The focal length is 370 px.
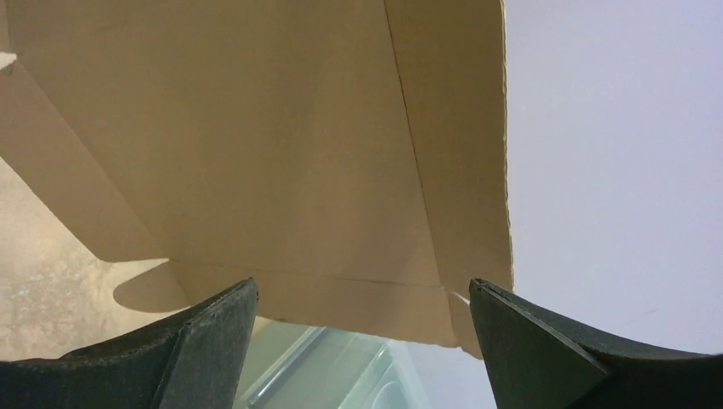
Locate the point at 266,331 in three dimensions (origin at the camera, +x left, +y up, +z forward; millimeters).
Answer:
(142, -169, 513)

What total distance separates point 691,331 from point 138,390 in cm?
50.3

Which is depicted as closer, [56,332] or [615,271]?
[56,332]

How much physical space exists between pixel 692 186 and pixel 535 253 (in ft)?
0.574

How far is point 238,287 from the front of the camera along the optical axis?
12.9 cm

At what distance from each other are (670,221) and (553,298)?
0.151 m

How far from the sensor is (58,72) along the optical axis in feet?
0.793

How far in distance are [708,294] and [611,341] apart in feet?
1.393

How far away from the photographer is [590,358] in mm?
68

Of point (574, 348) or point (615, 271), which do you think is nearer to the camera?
point (574, 348)

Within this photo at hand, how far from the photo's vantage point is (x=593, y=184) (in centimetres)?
43.8

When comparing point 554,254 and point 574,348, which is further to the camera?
point 554,254

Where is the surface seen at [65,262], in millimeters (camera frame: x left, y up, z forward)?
(300, -52, 361)

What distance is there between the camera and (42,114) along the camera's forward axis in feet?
0.867

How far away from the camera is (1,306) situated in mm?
326

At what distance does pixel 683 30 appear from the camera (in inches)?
13.88

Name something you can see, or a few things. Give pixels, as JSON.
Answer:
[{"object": "paper box", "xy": [282, 128]}]

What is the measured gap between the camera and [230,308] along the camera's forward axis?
115 millimetres
